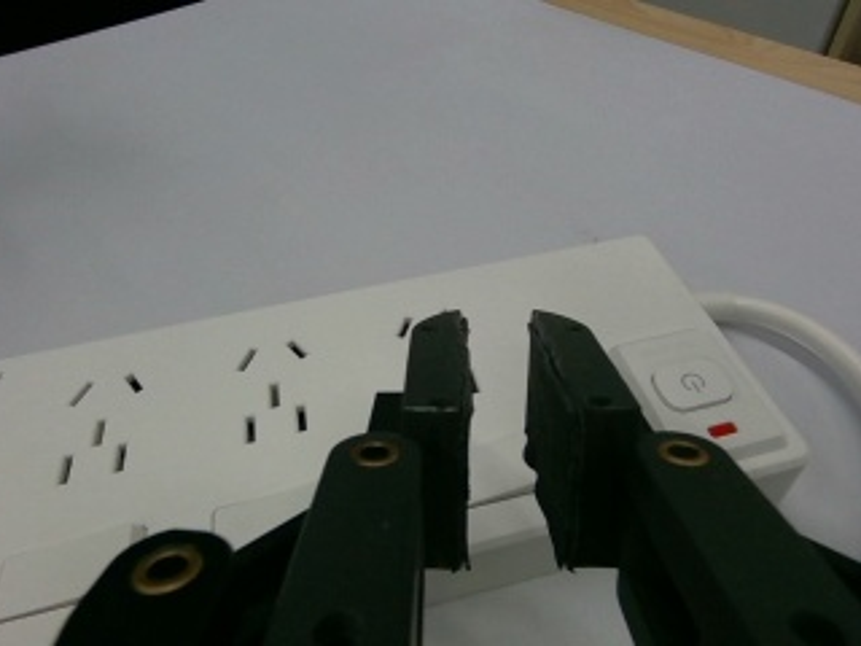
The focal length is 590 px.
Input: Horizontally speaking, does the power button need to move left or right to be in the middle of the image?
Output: left
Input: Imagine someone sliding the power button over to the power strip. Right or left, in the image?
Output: left
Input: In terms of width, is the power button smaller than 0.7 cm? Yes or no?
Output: no
